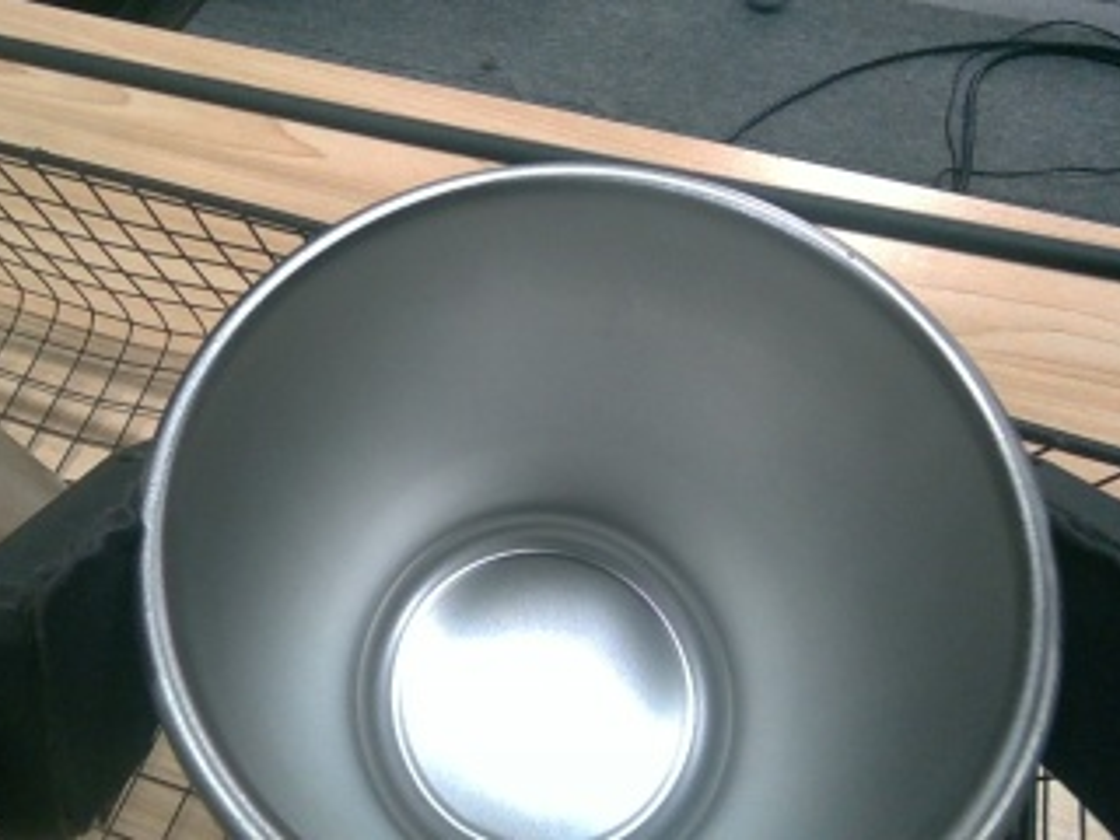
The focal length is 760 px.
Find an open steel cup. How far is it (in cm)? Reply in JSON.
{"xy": [596, 526], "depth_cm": 11.4}
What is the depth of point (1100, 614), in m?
0.066
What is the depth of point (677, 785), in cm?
9.9
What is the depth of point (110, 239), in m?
0.252
